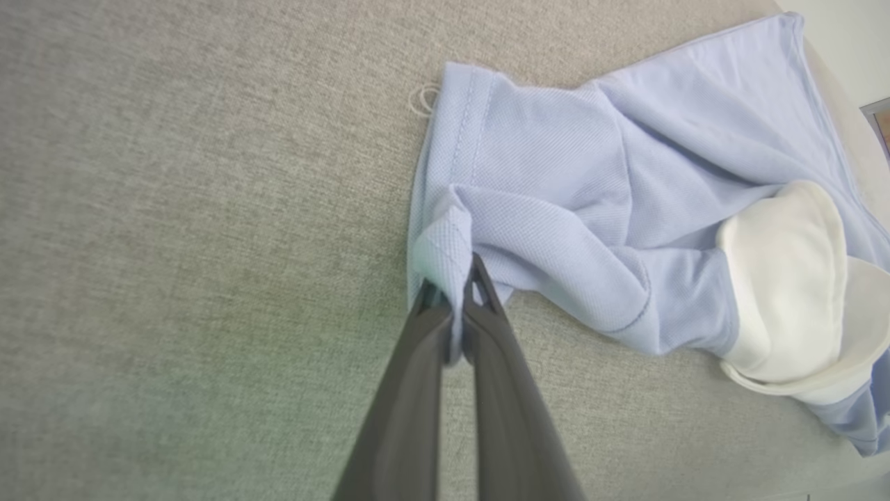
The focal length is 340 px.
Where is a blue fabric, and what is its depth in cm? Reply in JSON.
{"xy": [582, 181], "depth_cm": 13.4}
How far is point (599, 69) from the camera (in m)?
0.153
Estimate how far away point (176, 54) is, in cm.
9.4
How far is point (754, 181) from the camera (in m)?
0.181
